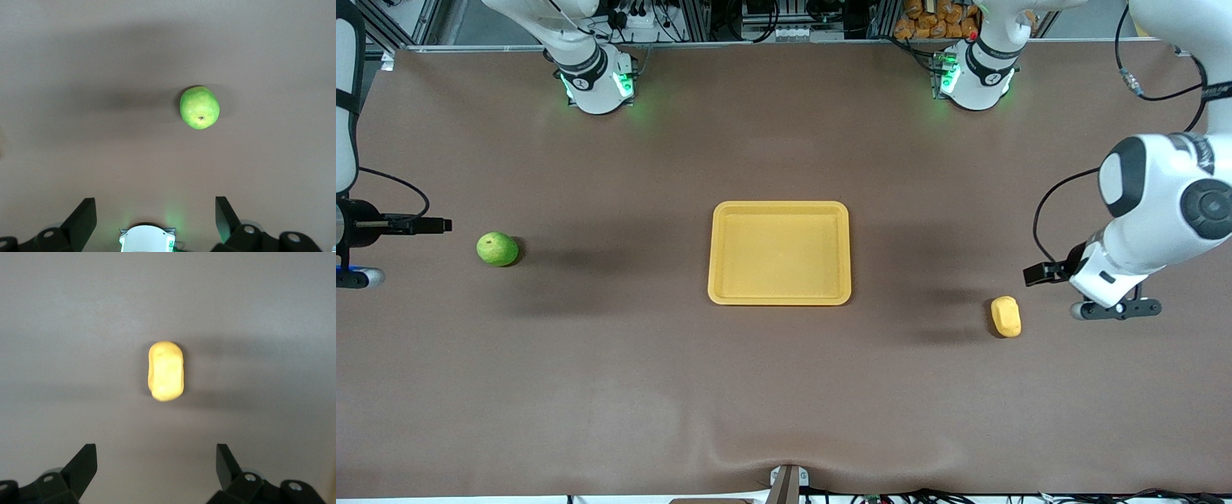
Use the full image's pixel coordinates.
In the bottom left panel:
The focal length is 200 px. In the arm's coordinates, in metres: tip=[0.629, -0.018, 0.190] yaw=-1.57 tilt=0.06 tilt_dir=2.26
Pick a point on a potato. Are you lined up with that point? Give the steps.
Potato: at (166, 371)
Going straight down, the gripper lands at: (168, 402)
Error right in the picture: about 0.002 m
Error up in the picture: about 0.058 m
Picture right, in the arm's axes = (cos(yaw), sin(yaw)) = (cos(-1.57), sin(-1.57)) = (0.001, -1.000)
Picture up, in the arm's axes = (-sin(yaw), cos(yaw)) = (1.000, 0.001)
Move = error right * picture right + error up * picture up = 0.002 * (0.001, -1.000) + 0.058 * (1.000, 0.001) = (0.058, -0.002) m
Goal = tip + move = (0.629, -0.018) + (0.058, -0.002) = (0.687, -0.020) m
Length of the move = sqrt(0.058^2 + (-0.002)^2) = 0.058 m
Lined up (within 0.02 m)? 0.058 >= 0.02, so no
